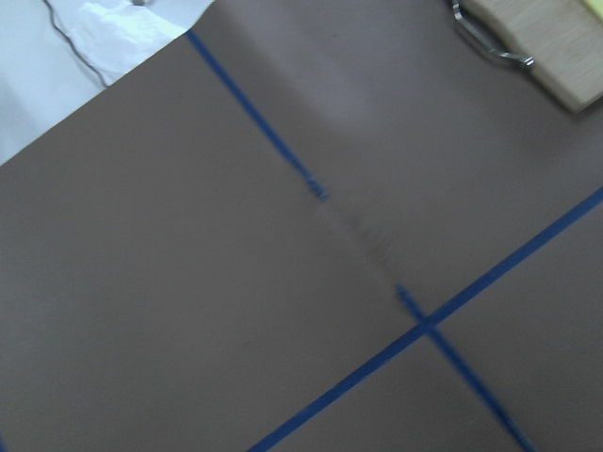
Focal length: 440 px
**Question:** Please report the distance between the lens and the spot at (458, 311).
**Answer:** ~38.3cm

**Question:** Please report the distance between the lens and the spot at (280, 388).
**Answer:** ~39.1cm

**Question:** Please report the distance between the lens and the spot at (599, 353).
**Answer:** ~35.8cm

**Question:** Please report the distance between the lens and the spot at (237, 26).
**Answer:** ~48.6cm

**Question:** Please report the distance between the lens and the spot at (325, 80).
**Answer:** ~45.5cm

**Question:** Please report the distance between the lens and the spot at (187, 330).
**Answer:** ~41.5cm

